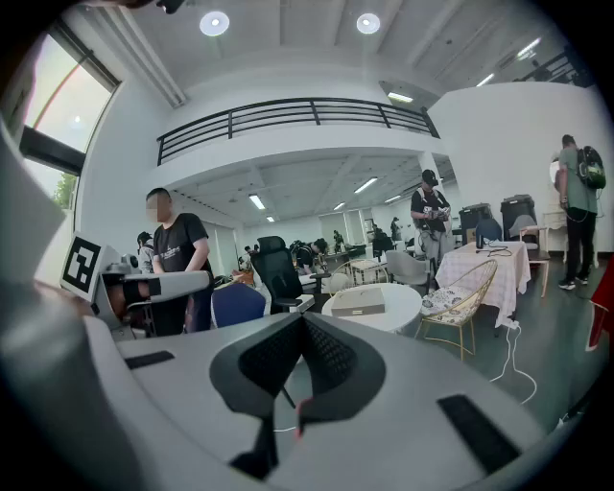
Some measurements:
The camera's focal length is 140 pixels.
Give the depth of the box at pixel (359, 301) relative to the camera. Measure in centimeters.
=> Around 62.0 centimeters.
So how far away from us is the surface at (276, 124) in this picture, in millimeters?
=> It's roughly 2060 millimeters from the lens.
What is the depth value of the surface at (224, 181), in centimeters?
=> Somewhere near 274.1 centimeters.
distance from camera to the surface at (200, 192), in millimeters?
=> Depth: 2853 millimeters.
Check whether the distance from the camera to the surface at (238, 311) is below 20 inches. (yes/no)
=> No
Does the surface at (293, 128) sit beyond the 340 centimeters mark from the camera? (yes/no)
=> No
